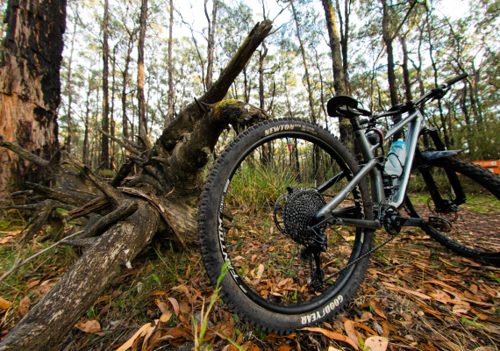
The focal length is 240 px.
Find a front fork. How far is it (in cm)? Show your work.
Location: (431, 180)
Opposite edges: (425, 128), (451, 211)
Apparent span = sqrt((451 - 425)^2 + (211 - 128)^2) = 87 px
Physical span: about 45.4 cm
Distance from the camera = focal length * physical span / apparent span = 240 * 45.4 / 87 = 125.2 cm
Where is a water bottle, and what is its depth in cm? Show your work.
Location: (396, 158)
Opposite edges: (392, 175), (401, 139)
Apparent span = sqrt((401 - 392)^2 + (175 - 139)^2) = 37 px
Physical span: about 17.9 cm
Distance from the camera = focal length * physical span / apparent span = 240 * 17.9 / 37 = 116.1 cm
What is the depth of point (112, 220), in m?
0.840
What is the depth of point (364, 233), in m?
0.926
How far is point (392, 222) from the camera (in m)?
0.983
